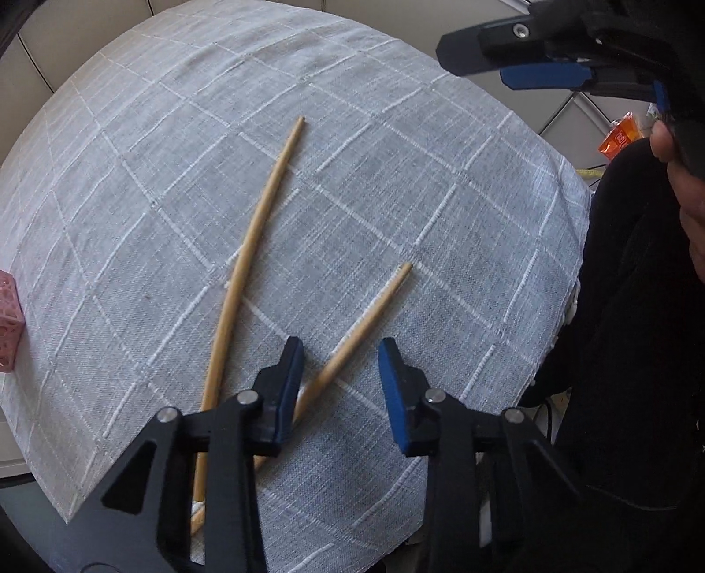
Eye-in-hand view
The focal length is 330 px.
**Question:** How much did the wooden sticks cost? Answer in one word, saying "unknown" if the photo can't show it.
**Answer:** Unknown

**Question:** I need the actual distance from the spot seen at (373, 309) to the grey checked tablecloth seen at (397, 154), not the on-screen one. Give it in inches. Leave out the unit.
**Answer:** 3.8

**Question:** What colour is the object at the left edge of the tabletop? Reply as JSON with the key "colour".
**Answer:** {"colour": "pink"}

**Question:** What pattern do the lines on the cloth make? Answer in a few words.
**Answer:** A grid of pale lines

